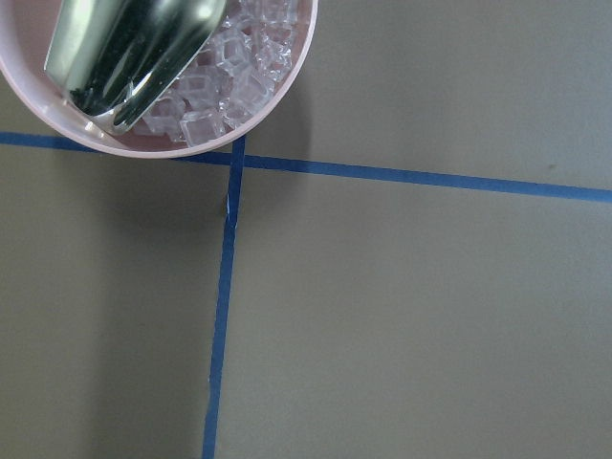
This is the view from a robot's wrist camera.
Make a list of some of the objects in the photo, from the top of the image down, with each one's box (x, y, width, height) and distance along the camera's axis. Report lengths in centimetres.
1. metal scoop: [45, 0, 182, 135], 28.5 cm
2. pink bowl: [0, 0, 318, 159], 28.9 cm
3. clear plastic ice cube: [222, 0, 36, 32], 30.8 cm
4. clear plastic ice cube: [260, 24, 36, 27], 31.2 cm
5. clear plastic ice cube: [210, 29, 41, 47], 30.6 cm
6. clear plastic ice cube: [255, 40, 38, 42], 30.9 cm
7. clear plastic ice cube: [193, 45, 22, 22], 30.0 cm
8. clear plastic ice cube: [176, 66, 44, 45], 30.2 cm
9. clear plastic ice cube: [230, 66, 45, 49], 30.7 cm
10. clear plastic ice cube: [142, 90, 44, 45], 29.7 cm
11. clear plastic ice cube: [220, 98, 32, 31], 31.1 cm
12. clear plastic ice cube: [180, 108, 46, 38], 30.2 cm

